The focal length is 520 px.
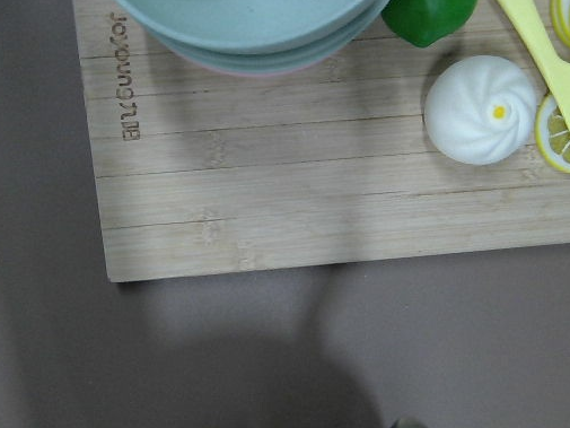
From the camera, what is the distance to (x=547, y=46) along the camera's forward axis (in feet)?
0.979

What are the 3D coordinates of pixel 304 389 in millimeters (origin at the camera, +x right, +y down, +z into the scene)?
(13, 116, 351)

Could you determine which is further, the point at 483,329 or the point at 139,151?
the point at 483,329

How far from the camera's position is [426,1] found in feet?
0.833

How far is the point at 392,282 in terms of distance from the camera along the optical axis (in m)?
0.340

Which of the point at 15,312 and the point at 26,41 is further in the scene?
the point at 15,312

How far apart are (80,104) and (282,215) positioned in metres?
0.137

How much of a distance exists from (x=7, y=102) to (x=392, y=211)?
0.238 metres

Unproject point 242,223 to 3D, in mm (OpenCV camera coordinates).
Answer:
(-26, 5, 314)

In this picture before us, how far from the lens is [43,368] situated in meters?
0.337

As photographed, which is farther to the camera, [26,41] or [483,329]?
[483,329]

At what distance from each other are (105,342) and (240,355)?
0.087 m

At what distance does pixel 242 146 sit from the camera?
305mm

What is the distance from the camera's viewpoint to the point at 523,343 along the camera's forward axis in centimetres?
35.3

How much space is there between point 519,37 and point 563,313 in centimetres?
18.1

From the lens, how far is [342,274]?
0.337 metres

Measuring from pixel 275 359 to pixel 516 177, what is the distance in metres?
0.190

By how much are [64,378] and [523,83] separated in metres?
0.328

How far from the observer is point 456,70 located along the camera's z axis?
282 millimetres

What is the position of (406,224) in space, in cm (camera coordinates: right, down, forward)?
(7.5, 0.6, 32.1)

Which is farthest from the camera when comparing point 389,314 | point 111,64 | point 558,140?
point 389,314

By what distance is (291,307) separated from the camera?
340 mm

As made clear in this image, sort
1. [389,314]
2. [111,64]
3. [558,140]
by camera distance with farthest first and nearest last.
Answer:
[389,314]
[558,140]
[111,64]
